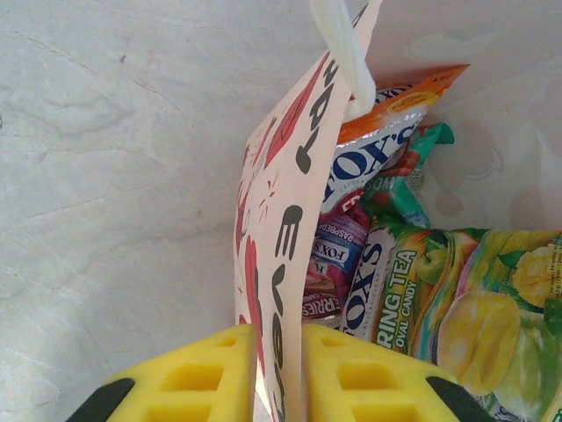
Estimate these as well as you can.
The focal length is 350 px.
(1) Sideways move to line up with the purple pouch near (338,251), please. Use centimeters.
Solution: 4.4 centimeters right
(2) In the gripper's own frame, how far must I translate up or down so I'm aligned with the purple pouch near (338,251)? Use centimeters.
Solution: 6.1 centimeters down
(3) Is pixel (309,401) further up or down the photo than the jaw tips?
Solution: down
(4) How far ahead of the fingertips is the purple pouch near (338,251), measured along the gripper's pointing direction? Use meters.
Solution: 0.142 meters
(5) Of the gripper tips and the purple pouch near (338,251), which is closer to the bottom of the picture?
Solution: the gripper tips
